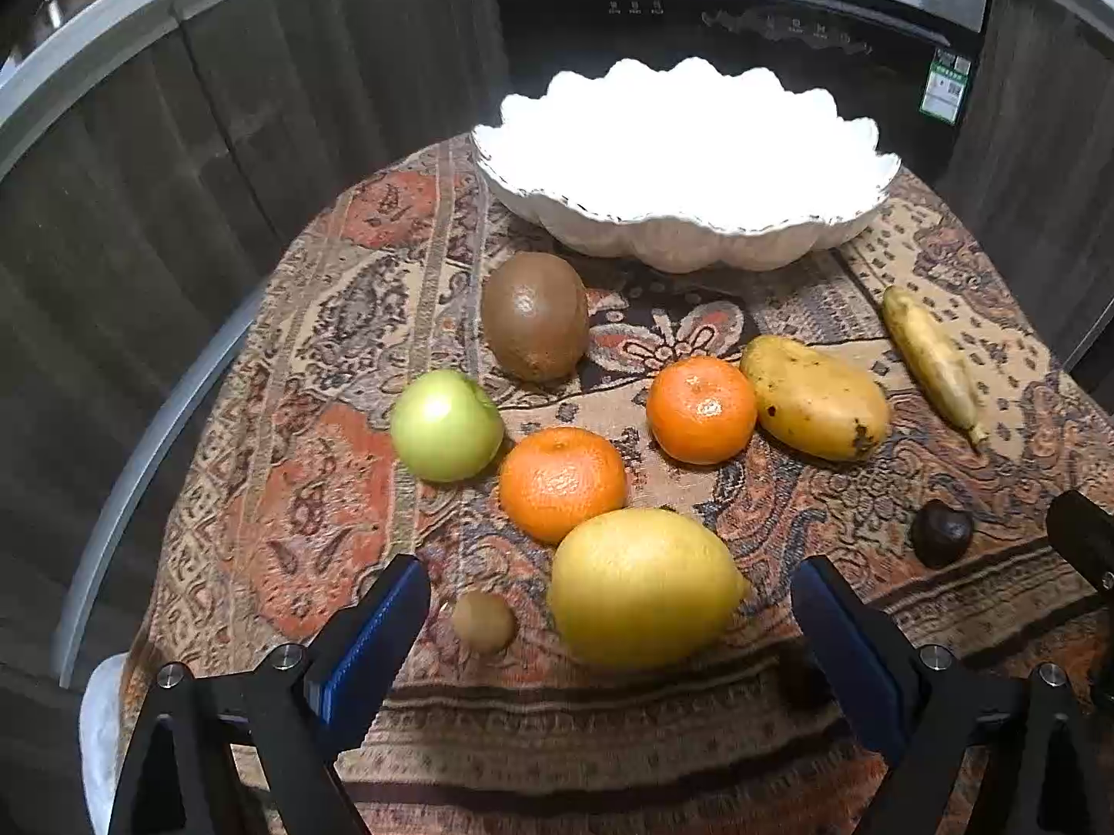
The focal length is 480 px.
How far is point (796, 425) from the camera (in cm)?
18.5
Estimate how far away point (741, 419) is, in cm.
18.3
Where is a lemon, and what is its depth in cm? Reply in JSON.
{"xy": [647, 587], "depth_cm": 13.0}
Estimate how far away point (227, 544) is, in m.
0.189
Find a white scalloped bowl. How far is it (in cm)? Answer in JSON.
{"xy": [690, 167], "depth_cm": 32.9}
